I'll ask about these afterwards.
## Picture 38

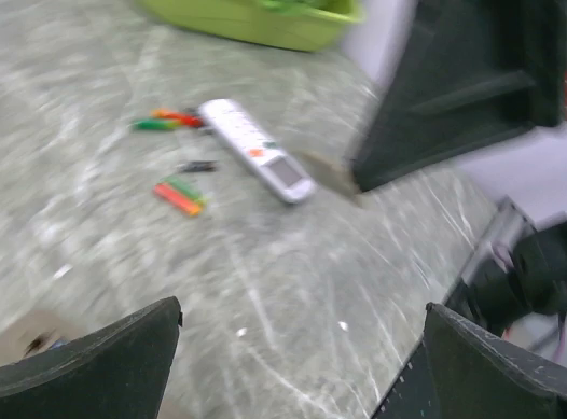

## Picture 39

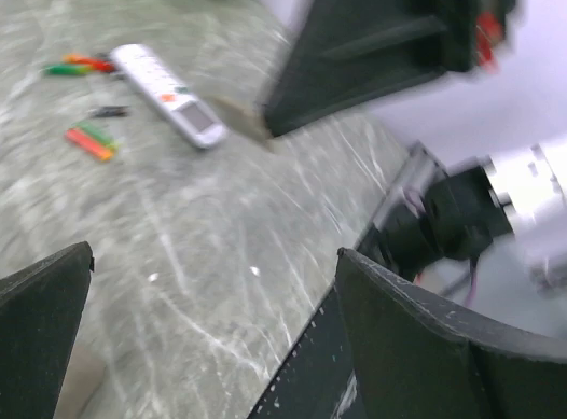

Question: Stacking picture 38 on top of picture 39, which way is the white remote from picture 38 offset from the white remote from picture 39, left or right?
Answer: right

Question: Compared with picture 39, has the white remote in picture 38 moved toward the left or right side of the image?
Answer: right

